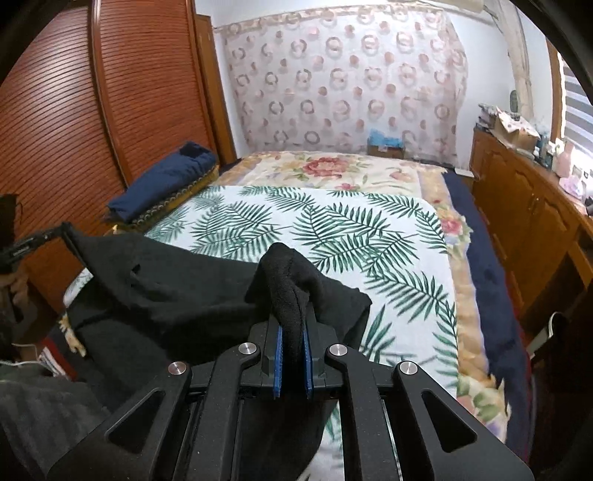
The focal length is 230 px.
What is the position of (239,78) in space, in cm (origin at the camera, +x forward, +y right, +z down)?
(179.4, -49.9, -168.2)

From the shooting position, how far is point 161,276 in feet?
0.546

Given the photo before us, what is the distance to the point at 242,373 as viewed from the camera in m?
0.067

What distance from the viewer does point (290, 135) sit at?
2.077 metres

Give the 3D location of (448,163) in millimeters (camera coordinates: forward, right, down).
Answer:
(1626, 1453, -758)

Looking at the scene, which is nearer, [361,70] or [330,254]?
[330,254]

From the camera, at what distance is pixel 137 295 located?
0.510 ft

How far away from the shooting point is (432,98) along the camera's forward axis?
1344mm

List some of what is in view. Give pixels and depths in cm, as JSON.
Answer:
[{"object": "bed", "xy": [389, 241], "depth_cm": 31.6}]

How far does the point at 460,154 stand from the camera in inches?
60.68

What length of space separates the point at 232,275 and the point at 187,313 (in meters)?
0.042

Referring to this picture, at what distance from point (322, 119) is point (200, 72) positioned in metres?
1.194

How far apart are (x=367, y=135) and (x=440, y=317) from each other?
2019 millimetres

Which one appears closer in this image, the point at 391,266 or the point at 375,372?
the point at 375,372

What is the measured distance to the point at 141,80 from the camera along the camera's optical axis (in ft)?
2.391

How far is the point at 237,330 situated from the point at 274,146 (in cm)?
235.3

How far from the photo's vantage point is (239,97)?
194.0 cm

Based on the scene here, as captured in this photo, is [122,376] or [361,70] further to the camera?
[361,70]
